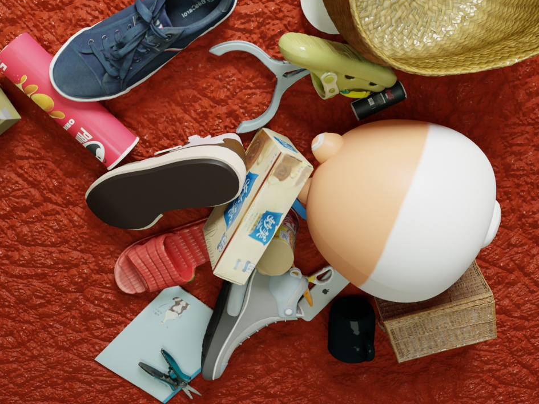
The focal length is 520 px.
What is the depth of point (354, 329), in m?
0.908
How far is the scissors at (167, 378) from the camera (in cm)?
104.6
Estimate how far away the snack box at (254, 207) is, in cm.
80.1
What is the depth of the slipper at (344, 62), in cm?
74.5
